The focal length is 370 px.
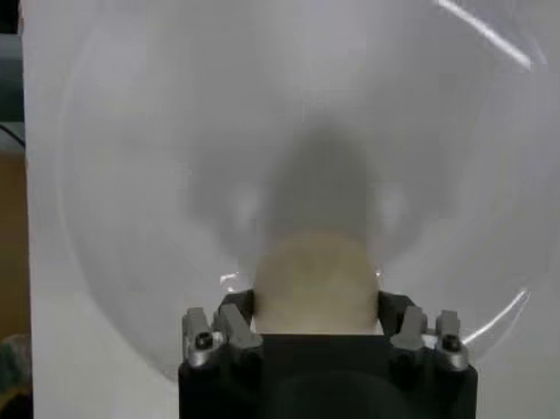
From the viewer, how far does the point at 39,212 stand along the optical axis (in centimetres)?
25.8

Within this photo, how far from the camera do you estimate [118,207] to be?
0.817 ft

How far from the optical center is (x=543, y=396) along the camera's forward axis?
0.865ft

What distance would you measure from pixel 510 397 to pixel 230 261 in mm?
227

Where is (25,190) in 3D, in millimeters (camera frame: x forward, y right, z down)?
(1039, -689, -51)

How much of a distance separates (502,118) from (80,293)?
0.312 m

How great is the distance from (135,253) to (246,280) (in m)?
0.076

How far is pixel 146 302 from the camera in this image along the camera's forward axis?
0.252 m

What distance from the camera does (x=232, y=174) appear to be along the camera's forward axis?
0.253 metres

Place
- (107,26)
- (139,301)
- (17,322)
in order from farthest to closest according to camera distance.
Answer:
(17,322), (139,301), (107,26)

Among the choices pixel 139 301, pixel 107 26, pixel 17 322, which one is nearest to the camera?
pixel 107 26

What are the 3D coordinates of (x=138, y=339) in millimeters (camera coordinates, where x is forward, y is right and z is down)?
(252, -94, 87)

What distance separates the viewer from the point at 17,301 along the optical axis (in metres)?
1.058

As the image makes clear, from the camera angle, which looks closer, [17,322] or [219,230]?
[219,230]

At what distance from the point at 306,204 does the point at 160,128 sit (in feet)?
0.357

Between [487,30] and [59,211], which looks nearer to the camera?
[487,30]

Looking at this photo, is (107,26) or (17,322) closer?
(107,26)

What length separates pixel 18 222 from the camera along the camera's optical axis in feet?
3.429

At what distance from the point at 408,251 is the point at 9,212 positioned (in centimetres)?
114.1

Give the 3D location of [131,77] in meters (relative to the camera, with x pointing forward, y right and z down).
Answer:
(0.239, -0.093, -0.083)

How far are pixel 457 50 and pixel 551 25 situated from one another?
0.072m

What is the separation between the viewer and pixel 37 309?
0.261m

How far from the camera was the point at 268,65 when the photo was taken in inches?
9.74
